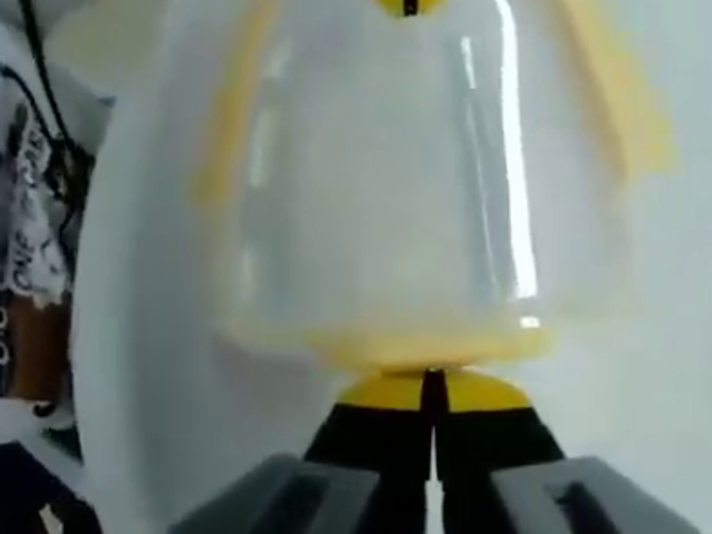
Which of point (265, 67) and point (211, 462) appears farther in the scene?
point (265, 67)

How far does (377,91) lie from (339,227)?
83 mm

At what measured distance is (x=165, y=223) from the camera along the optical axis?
0.625 ft

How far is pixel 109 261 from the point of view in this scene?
189 millimetres

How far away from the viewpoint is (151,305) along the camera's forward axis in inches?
7.13

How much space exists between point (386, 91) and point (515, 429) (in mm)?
184

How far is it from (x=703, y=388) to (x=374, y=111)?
0.251 meters

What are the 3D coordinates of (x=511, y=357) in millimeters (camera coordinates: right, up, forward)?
(69, -44, 162)

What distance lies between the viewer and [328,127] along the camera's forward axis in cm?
19.5

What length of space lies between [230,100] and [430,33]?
132 millimetres

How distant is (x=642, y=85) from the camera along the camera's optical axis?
0.615 feet

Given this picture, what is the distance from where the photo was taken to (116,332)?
17.9 centimetres

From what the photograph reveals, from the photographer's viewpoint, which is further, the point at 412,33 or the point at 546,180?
the point at 412,33

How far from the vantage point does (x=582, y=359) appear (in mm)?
157

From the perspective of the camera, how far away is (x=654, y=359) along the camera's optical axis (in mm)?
152

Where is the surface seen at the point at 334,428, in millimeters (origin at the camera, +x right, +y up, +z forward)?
(-6, -35, 78)

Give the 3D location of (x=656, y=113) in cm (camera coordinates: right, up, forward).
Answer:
(20.0, 9.8, 18.2)

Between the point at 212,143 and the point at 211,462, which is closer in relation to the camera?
the point at 211,462

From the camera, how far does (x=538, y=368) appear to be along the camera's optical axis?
15.9cm

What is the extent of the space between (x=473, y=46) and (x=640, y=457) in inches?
10.38

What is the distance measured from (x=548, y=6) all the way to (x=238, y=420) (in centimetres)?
33.3
